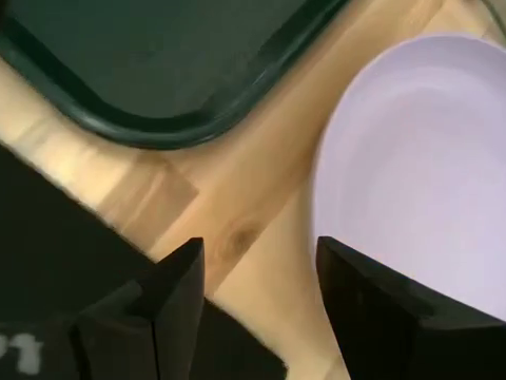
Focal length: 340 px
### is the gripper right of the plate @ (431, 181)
Nope.

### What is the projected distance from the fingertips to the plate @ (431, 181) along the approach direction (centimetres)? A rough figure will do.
Approx. 14 centimeters.

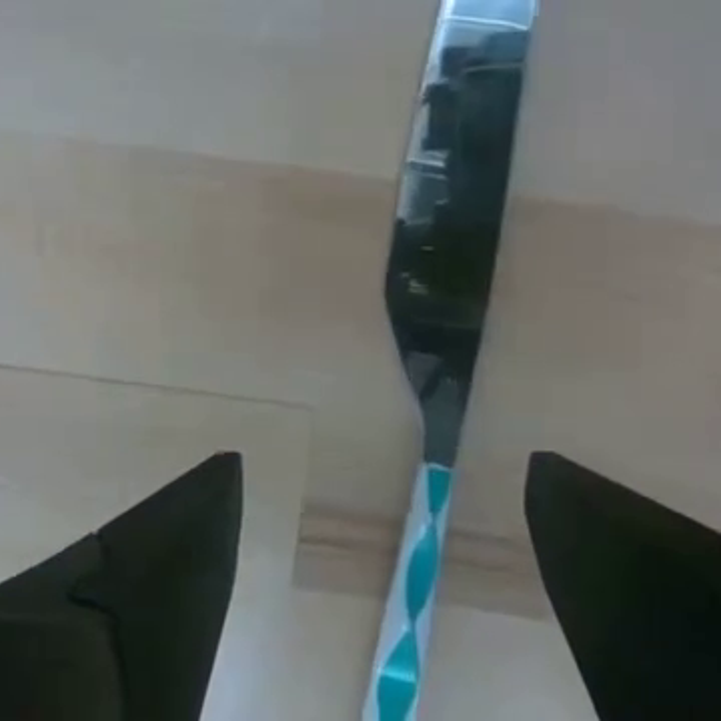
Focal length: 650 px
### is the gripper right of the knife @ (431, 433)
Nope.

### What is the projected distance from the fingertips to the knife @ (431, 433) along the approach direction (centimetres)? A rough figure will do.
Approx. 2 centimeters.

